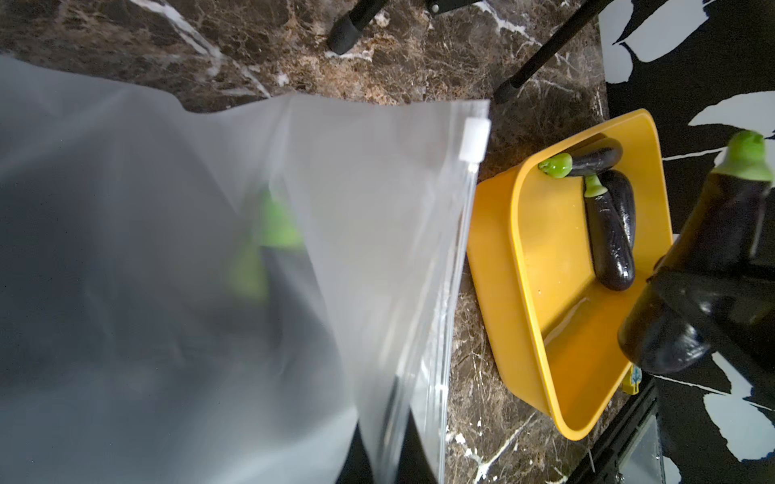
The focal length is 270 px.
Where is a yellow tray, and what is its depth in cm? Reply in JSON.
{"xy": [553, 316], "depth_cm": 35.9}
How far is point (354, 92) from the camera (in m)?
0.221
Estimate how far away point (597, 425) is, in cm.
41.6
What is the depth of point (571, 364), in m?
0.318
